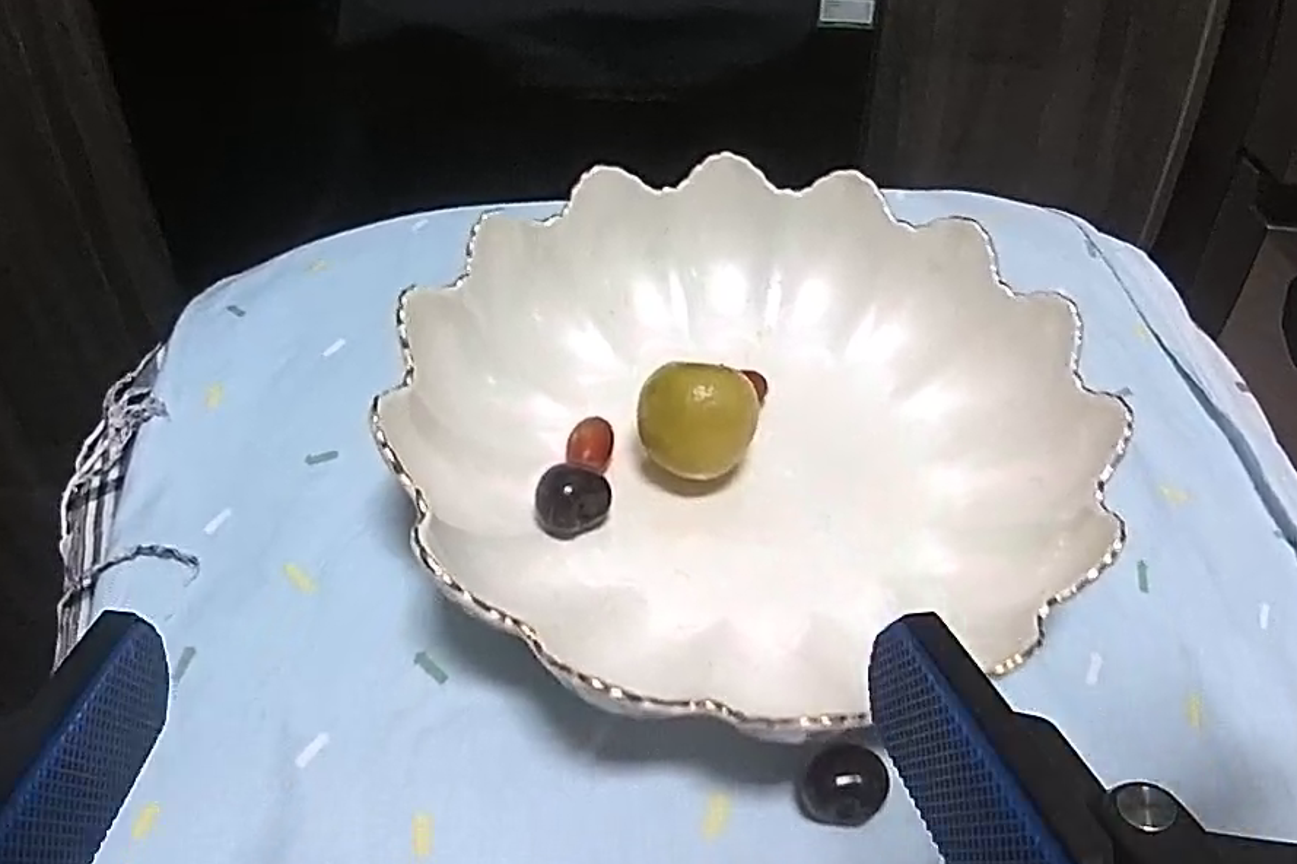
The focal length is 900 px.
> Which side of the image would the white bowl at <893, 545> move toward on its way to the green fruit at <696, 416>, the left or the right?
left
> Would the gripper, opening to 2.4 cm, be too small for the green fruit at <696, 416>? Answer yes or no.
Yes.
